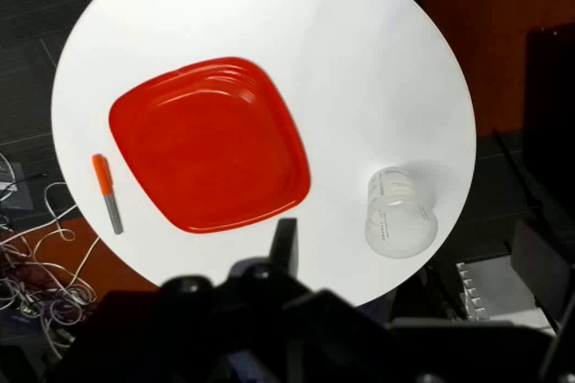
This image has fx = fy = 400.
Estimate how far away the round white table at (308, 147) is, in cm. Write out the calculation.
Actual span ~ 61.9 cm
Edges: (55, 147), (475, 147)
Span in pixels = 475 - 55 = 420 px
Depth = focal length * actual span / span in pixels = 400 * 61.9 / 420 = 59.0 cm
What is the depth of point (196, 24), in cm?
50.3
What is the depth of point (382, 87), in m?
0.543
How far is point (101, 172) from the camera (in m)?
0.601
